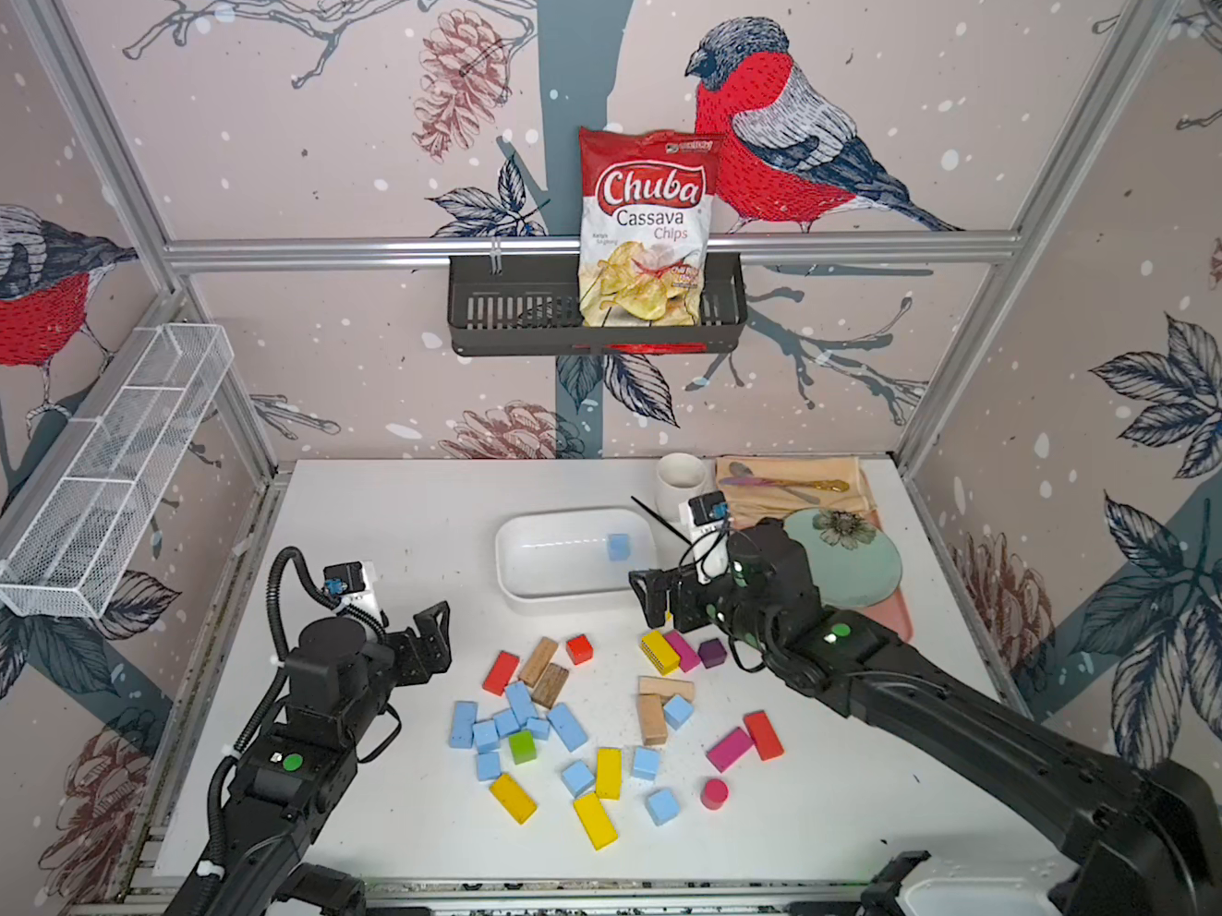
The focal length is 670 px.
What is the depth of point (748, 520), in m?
1.125
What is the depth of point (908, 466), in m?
1.251
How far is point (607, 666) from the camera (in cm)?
96.5
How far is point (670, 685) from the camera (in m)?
0.945
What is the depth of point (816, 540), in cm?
110.1
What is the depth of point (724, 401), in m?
1.180
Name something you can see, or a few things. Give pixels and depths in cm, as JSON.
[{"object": "blue cube near beige", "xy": [676, 712], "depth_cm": 89.7}, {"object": "blue cube", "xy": [646, 765], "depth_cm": 87.0}, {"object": "yellow block", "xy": [508, 794], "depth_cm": 85.0}, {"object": "magenta cylinder", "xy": [714, 795], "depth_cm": 83.0}, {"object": "blue cube", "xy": [661, 807], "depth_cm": 82.9}, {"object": "blue cube", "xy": [577, 776], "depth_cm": 85.2}]
